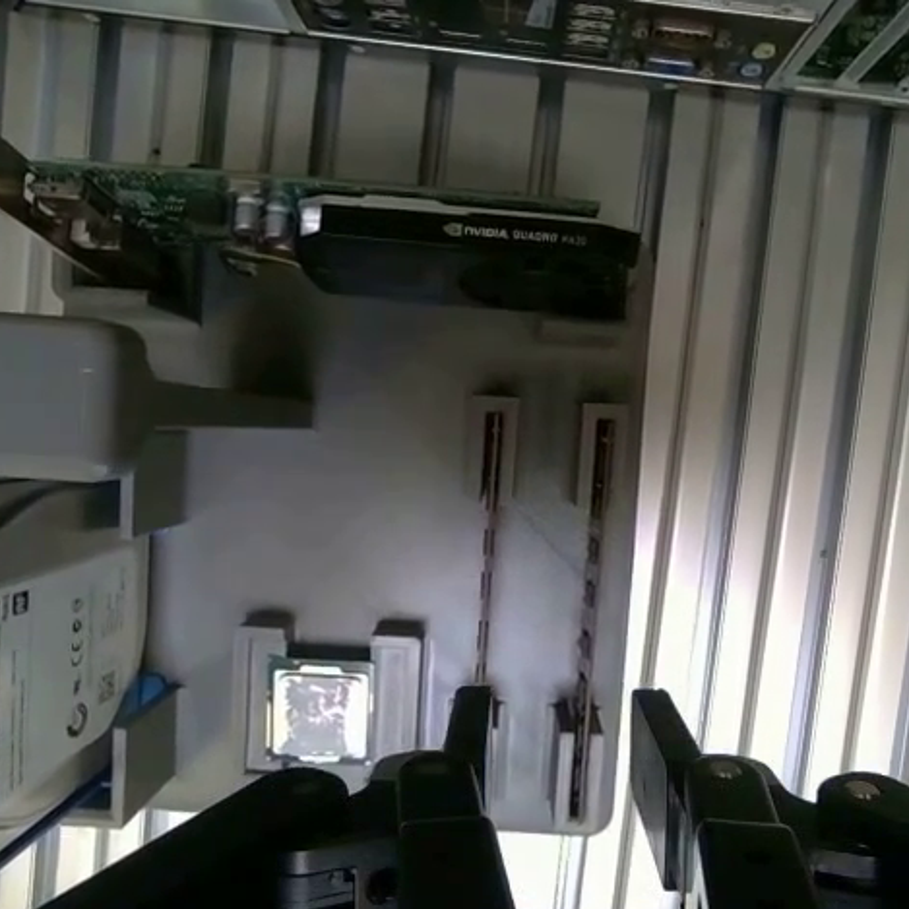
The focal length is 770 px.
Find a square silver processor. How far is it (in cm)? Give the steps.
Position in the image: (318, 698)
Edge pixels: (268, 711), (371, 711)
Size in pixels = 371 − 268 = 103 px
True size ≈ 3.6 cm
Depth = focal length × true size / size in pixels = 770 × 3.6 / 103 = 26.9 cm
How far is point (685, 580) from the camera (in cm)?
27.9
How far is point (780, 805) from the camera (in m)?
0.111
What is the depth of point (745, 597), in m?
0.280
